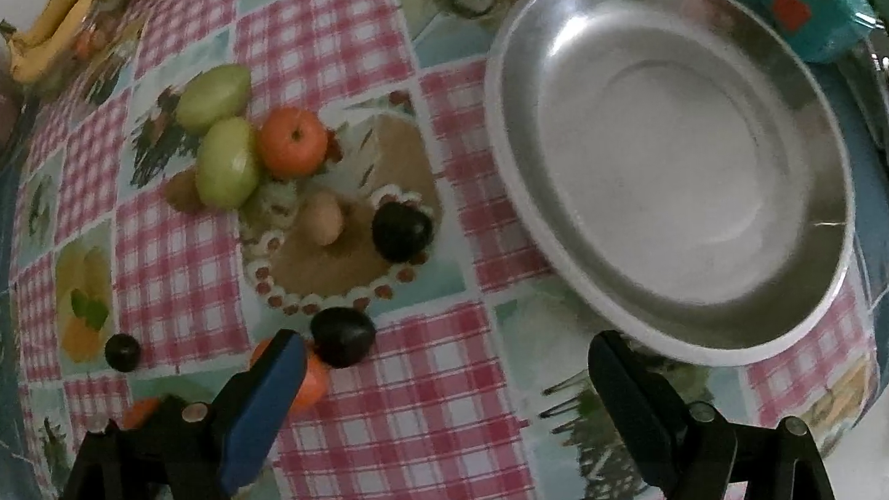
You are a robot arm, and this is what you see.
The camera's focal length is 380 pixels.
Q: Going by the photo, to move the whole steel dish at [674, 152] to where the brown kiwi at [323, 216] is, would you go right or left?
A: left
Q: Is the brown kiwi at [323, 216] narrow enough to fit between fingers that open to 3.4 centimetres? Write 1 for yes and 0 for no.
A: 1
